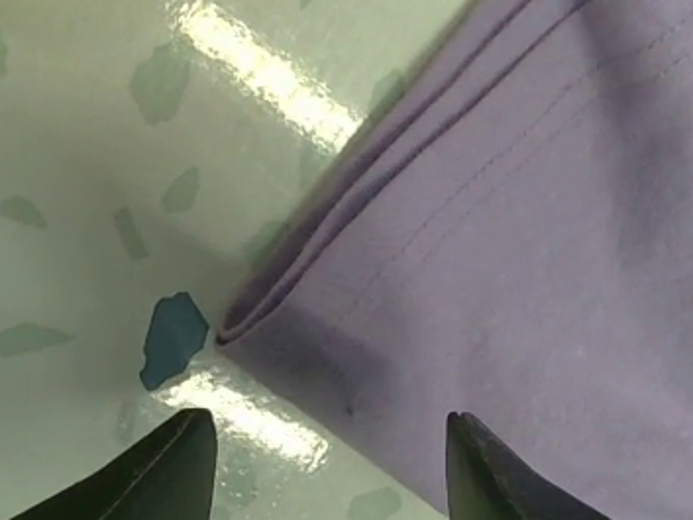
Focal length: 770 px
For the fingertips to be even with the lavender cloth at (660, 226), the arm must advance 6.2 cm.
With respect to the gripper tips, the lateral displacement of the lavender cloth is 8.2 cm to the right.
